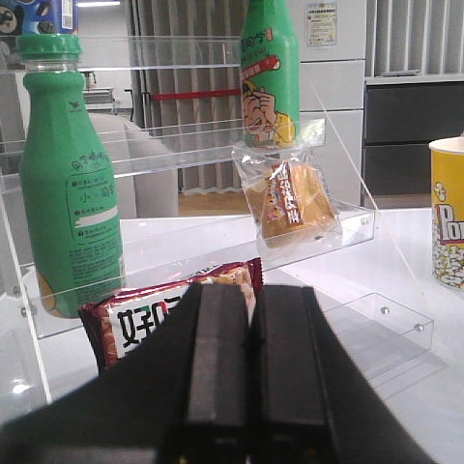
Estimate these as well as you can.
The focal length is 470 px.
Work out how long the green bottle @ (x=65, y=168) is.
Roughly 18.6 cm at its longest.
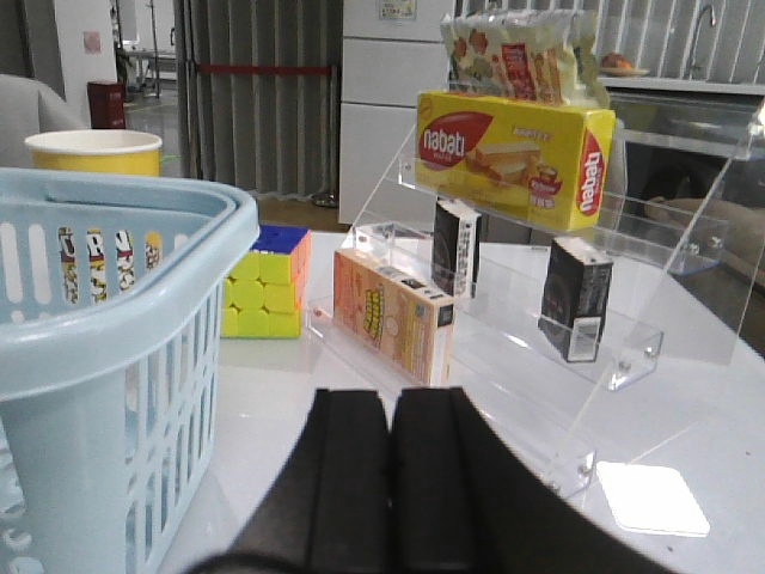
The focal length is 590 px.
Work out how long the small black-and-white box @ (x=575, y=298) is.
Roughly 8.4 cm at its longest.
